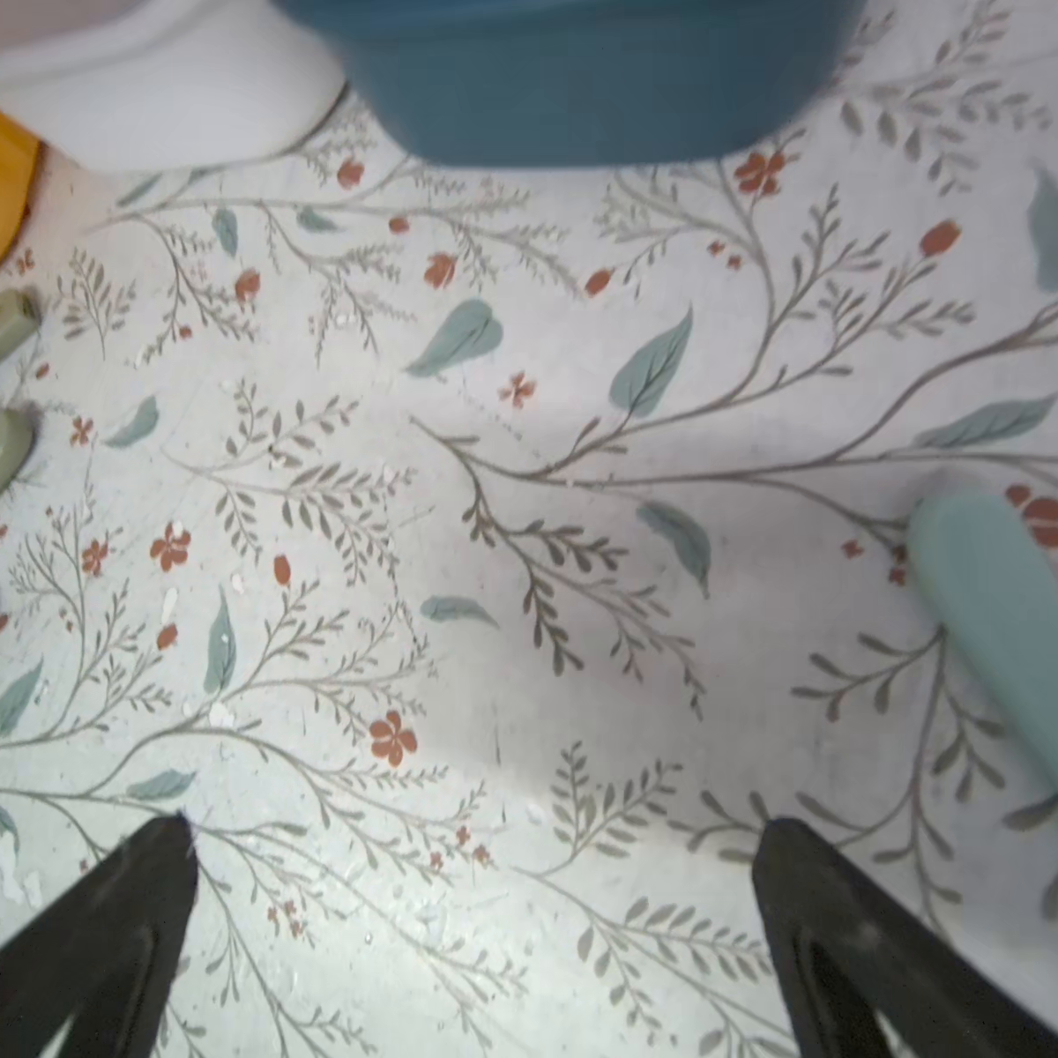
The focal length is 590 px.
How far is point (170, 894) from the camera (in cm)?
8.9
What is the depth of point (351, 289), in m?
0.206
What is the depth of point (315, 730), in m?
0.181
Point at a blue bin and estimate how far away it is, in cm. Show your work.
Pixel: (497, 82)
Edges: (353, 83), (823, 83)
Size in pixels = 823 - 353 = 470 px
True size ≈ 12.0 cm
Depth = focal length * true size / size in pixels = 590 * 12.0 / 470 = 15.1 cm
